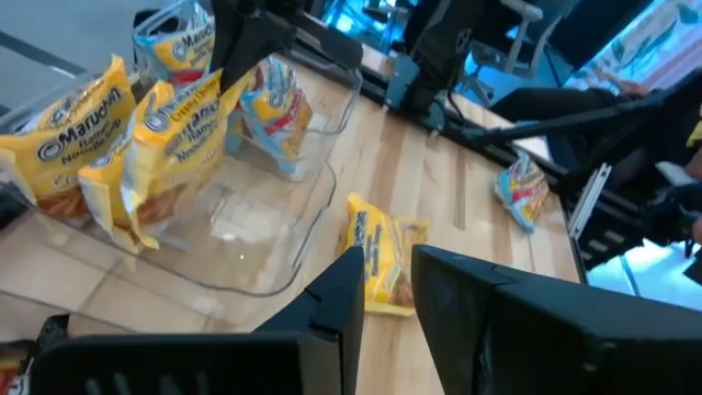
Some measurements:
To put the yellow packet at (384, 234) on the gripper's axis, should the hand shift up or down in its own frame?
down
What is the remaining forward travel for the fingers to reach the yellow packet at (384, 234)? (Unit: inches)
about 12.3 in
